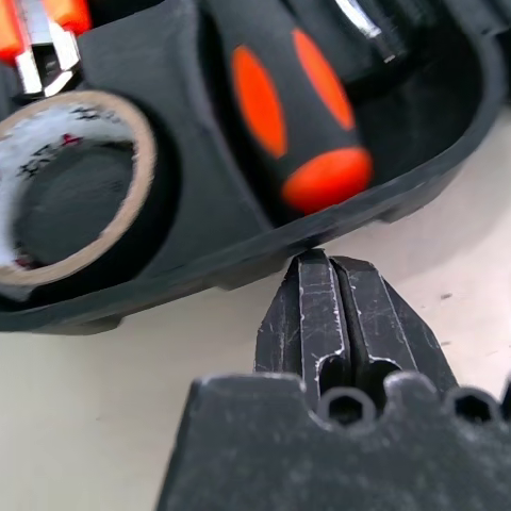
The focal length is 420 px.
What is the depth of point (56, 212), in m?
0.11
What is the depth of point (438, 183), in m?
0.09
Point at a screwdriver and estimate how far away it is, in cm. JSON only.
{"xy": [289, 93], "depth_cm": 9.8}
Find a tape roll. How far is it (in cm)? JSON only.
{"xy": [19, 148], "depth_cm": 10.9}
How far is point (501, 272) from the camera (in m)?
0.11
